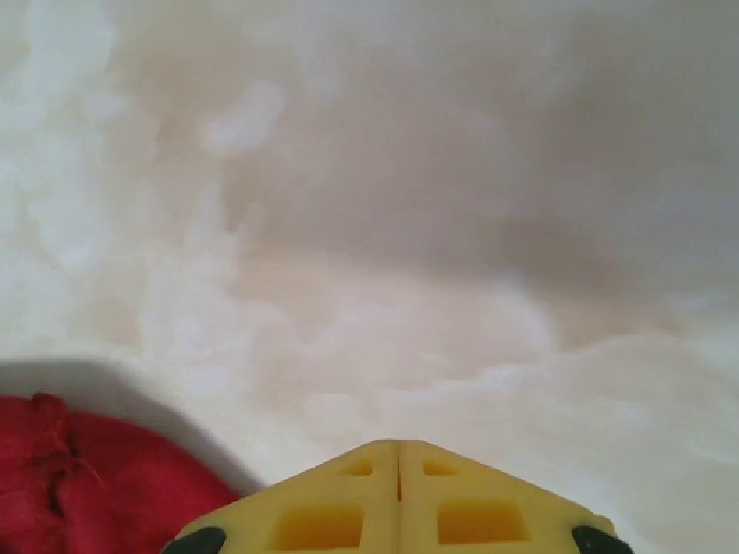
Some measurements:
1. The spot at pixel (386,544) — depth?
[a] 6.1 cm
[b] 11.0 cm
[a] 6.1 cm
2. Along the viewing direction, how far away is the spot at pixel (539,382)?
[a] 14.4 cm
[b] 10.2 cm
[a] 14.4 cm
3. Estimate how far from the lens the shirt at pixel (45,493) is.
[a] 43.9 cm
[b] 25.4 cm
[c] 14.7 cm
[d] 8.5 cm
[c] 14.7 cm
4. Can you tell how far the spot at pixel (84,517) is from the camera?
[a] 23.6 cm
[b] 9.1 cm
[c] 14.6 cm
[c] 14.6 cm
